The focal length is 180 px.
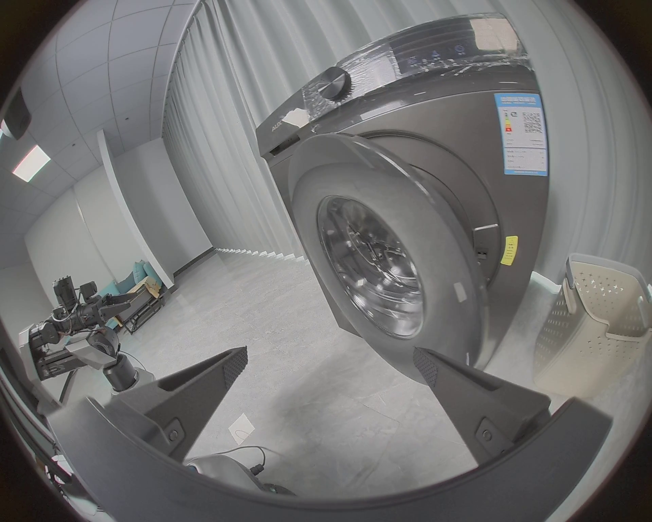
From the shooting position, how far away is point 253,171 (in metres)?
1.289

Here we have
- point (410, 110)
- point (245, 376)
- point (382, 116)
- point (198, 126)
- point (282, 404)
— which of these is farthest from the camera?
point (198, 126)

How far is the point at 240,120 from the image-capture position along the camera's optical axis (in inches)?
39.67

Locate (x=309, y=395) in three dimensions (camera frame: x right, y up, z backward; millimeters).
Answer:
(-62, -503, -560)

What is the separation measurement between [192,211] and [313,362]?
3801mm

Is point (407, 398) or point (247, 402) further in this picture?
point (247, 402)

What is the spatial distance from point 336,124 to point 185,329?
70.32 inches

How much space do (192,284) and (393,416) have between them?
2.761m

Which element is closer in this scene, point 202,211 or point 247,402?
point 247,402

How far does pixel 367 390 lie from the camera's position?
0.516 metres

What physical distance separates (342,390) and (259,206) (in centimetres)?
153.6

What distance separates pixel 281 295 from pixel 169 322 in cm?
144.2

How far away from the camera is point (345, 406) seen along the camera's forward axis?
490 mm

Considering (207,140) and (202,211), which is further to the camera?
(202,211)

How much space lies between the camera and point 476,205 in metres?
0.211

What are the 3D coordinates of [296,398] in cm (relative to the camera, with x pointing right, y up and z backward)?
(-11.4, -52.3, -56.2)

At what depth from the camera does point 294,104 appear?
11.35 inches

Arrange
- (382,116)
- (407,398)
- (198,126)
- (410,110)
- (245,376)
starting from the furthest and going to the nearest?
(198,126) → (245,376) → (407,398) → (382,116) → (410,110)

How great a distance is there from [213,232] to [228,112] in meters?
2.351

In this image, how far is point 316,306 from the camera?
3.255 feet

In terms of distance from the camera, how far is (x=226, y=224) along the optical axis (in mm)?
2268

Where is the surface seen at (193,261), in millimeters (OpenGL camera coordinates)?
(-2766, -10, -3144)

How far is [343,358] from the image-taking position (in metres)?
0.660
